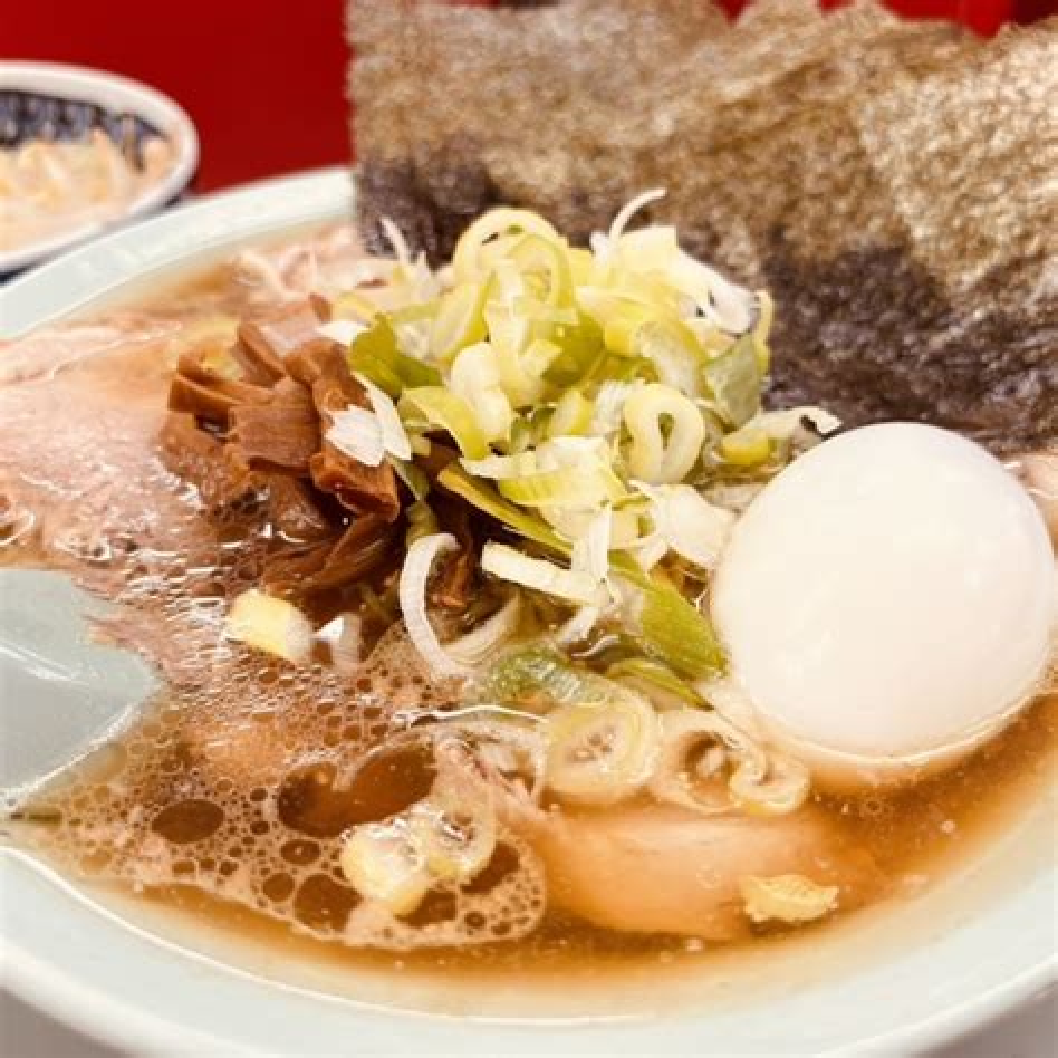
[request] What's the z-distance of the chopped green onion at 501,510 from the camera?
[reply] The camera is 28 cm from the chopped green onion at 501,510.
